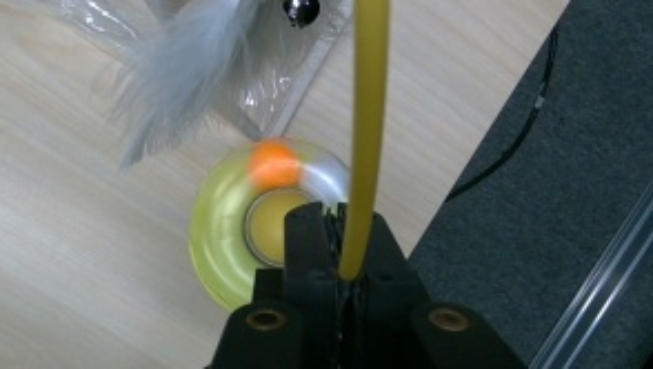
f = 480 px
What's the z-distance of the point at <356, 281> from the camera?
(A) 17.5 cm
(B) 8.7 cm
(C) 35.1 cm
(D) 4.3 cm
B
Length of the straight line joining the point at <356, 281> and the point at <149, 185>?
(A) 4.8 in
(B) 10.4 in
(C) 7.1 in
B
